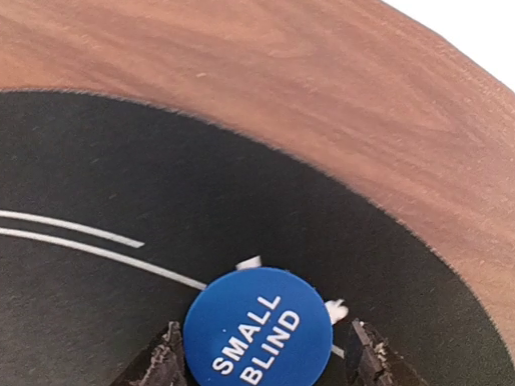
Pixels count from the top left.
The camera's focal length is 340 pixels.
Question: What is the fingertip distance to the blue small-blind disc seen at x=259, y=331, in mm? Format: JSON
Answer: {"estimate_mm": 6}

